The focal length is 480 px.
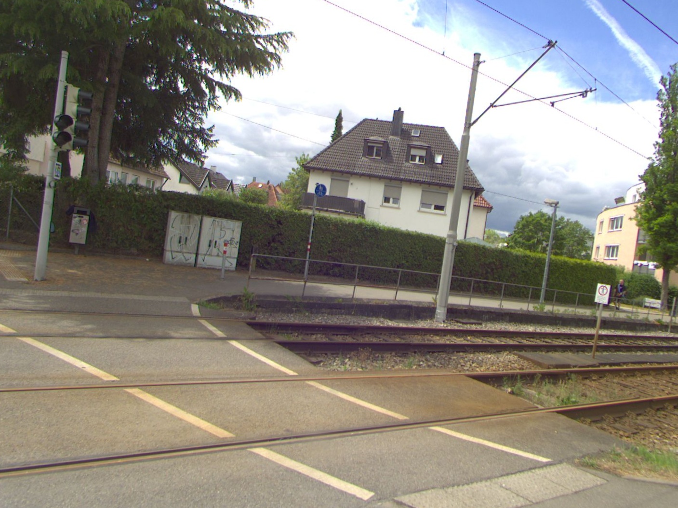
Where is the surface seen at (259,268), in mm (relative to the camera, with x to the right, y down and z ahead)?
(-2475, 438, 14921)

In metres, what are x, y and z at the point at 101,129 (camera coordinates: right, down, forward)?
(-6.19, -3.13, 12.74)

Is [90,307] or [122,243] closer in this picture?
[90,307]

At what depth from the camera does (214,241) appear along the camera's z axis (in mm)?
13540

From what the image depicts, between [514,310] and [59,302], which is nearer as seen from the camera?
[59,302]

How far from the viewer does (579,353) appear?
38.7 feet

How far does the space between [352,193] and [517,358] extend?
24.0m

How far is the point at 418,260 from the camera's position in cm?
1789

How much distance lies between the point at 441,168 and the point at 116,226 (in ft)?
78.7

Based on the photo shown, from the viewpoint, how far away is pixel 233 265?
13.9 metres

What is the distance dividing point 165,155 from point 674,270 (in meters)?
39.4

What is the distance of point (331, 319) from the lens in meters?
11.3

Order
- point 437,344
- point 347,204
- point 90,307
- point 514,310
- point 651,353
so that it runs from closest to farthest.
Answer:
1. point 90,307
2. point 437,344
3. point 651,353
4. point 514,310
5. point 347,204

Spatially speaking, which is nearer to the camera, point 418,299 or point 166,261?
point 166,261

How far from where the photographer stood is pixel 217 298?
32.3 feet

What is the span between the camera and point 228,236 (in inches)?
542

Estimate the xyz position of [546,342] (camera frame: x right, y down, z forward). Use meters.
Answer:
(5.73, 2.34, 12.86)

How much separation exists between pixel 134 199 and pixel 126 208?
364 millimetres

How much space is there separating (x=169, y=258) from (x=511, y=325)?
10684 mm

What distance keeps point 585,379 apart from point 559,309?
1268cm

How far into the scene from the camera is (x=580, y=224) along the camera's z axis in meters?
68.9

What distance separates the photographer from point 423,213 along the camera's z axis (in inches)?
1250

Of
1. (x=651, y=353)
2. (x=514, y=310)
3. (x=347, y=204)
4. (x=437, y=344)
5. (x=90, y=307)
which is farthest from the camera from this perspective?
(x=347, y=204)
